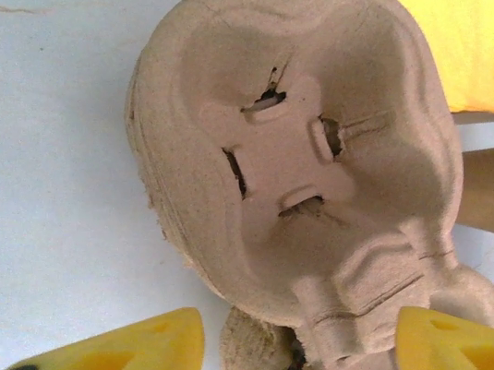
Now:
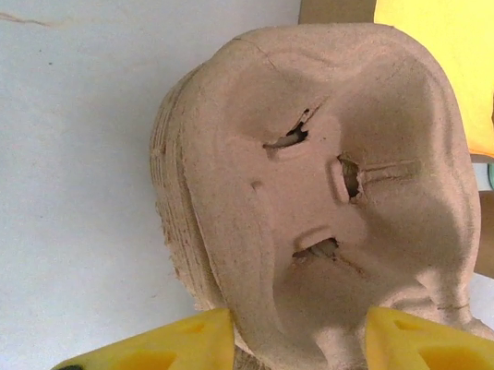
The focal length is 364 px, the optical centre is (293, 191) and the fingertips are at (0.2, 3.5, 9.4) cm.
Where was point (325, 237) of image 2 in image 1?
[310, 195]
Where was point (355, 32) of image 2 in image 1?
out of view
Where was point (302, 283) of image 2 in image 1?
[286, 238]
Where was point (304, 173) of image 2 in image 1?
[285, 135]
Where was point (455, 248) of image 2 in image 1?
[437, 195]
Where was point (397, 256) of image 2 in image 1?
[382, 208]
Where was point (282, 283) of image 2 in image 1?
[267, 241]
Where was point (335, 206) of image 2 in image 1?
[320, 165]
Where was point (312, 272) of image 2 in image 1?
[296, 228]
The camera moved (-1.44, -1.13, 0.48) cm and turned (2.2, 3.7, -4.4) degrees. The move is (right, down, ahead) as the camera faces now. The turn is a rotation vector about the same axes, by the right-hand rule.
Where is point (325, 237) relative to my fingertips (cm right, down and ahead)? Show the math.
In image 1: (310, 195)
Lens distortion: small
With the camera's turn undone = (310, 195) rotated by (-2.2, -3.7, 4.4) degrees = (286, 209)
Parallax in x = 286 - 325 = -39 px
Pixels from centre = 286 - 293 = -7 px
Depth = (focal length × move right - pixels from centre × move ahead) / parallax = (364 × (-1.44) - (-7) × 0.48) / (-39) = (-524.16 - (-3.36)) / (-39) = -520.8 / (-39) = 13.4 cm
Right of the camera = (x - centre x) × depth / focal length = (325 - 293) × 13.4 / 364 = 1.2 cm
Down from the camera = (y - centre y) × depth / focal length = (237 - 191) × 13.4 / 364 = 1.7 cm
Offset = (right, down, depth) - fingertips = (1.2, 1.7, 13.4) - (0.2, 3.5, 9.4) = (1.0, -1.8, 4.0) cm
Is that point where the fingertips would close? no
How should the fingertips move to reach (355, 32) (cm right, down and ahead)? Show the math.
In image 1: out of view, so can't triangulate
Estimated depth ≈ 9.7 cm
Right of the camera = (x - centre x) × depth / focal length = (355 - 293) × 9.7 / 364 = 1.7 cm
Down from the camera = (y - centre y) × depth / focal length = (32 - 191) × 9.7 / 364 = -4.2 cm
Offset = (right, down, depth) - fingertips = (1.7, -4.2, 9.7) - (0.2, 3.5, 9.4) = (1.5, -7.7, 0.3) cm
Is that point where the fingertips would close? no
